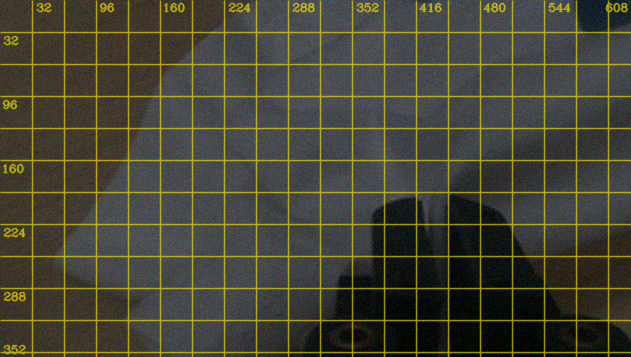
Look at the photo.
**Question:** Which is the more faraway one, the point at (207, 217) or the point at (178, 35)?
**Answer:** point at (178, 35)

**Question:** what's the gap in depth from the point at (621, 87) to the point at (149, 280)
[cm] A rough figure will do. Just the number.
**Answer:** 4

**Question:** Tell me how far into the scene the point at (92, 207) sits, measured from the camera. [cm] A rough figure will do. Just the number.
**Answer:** 18

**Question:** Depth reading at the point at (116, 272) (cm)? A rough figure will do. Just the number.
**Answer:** 16

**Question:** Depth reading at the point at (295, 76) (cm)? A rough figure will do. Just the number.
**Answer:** 18

